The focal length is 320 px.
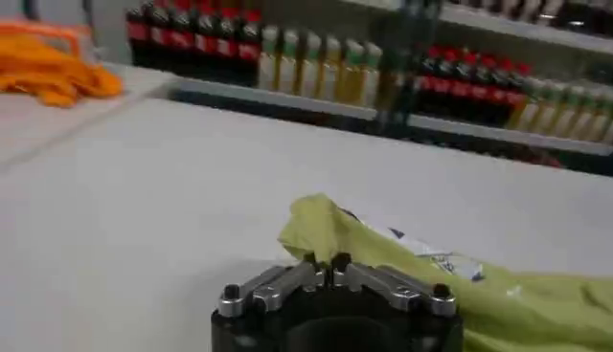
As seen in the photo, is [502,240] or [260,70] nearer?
[502,240]

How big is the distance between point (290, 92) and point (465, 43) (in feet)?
2.661

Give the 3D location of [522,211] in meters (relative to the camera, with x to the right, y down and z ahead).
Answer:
(0.328, 0.048, 0.478)

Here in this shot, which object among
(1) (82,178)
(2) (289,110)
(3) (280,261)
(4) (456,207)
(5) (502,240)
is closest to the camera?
(3) (280,261)

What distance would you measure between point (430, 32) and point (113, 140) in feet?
3.011

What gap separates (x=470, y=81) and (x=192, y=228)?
1168 mm

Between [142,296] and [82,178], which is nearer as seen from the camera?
[142,296]

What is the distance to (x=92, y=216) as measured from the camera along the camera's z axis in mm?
301

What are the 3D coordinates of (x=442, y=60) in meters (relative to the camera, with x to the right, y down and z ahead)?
(0.477, -0.423, 1.114)

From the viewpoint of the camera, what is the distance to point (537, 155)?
4.559 ft

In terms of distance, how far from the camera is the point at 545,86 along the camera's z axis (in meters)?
1.156

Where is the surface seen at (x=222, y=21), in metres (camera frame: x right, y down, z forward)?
(-0.275, -0.516, 1.022)

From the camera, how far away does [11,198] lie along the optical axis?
11.95 inches

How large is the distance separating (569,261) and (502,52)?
130.3 cm

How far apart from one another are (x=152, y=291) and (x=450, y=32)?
146.5 cm

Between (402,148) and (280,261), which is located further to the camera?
(402,148)

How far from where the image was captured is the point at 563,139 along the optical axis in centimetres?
122.0

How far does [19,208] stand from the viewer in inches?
11.56

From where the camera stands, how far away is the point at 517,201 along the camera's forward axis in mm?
510

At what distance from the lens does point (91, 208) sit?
31.1cm

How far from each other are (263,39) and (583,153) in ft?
4.705

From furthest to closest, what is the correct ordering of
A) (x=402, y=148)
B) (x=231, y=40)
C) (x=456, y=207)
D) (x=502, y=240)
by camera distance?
(x=231, y=40), (x=402, y=148), (x=456, y=207), (x=502, y=240)

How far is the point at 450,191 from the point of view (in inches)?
19.54
